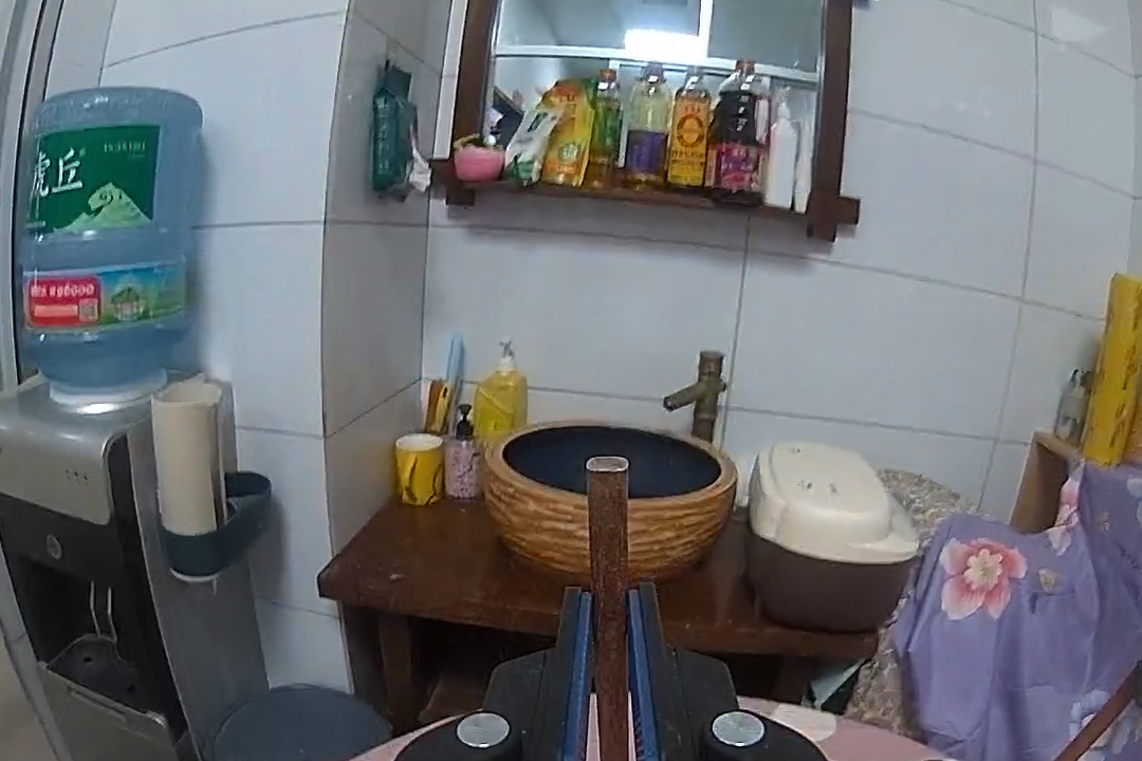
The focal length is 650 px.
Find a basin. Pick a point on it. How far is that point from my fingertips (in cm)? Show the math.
Where the fingertips would meet: at (608, 608), depth ≈ 13.1 cm
Basin: at (540, 515), depth ≈ 84.2 cm
Ahead = object depth − fingertip depth = 84.2 − 13.1 = 71.1 cm
Right of the fingertips ≈ -9.0 cm
Down from the fingertips ≈ 6.4 cm
Distance = √(ahead² + right² + down²) = √(71.1² + (-9.0)² + 6.4²) = 72.0 cm
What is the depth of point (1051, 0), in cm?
89.9
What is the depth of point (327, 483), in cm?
86.9
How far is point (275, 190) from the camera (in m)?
0.75
